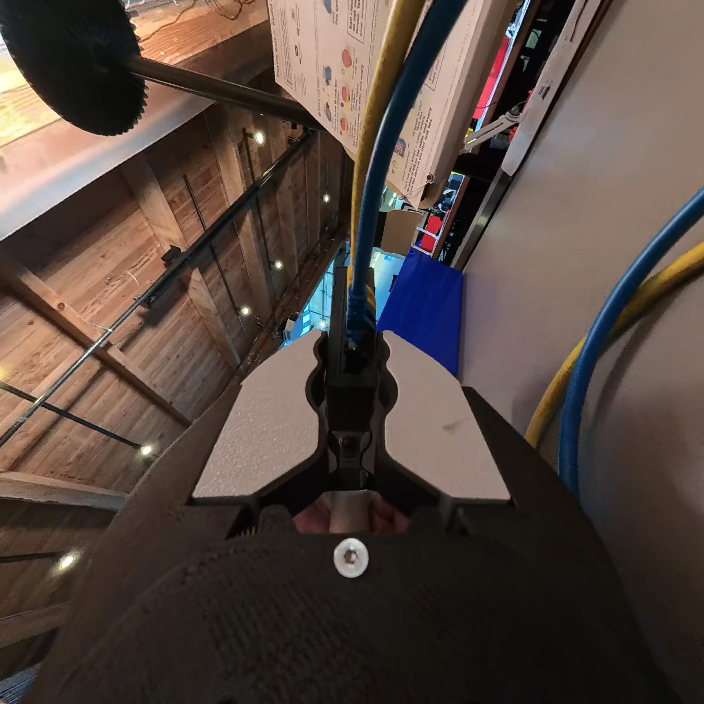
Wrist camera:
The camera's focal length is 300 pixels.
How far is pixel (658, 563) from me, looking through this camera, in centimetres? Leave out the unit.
7.7
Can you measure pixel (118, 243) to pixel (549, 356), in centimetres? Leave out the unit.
363.5
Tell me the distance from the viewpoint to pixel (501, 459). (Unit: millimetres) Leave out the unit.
71
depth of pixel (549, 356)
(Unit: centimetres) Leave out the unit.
16.1
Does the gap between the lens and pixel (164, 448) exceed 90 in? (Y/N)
Y
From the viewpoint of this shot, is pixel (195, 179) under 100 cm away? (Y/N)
N
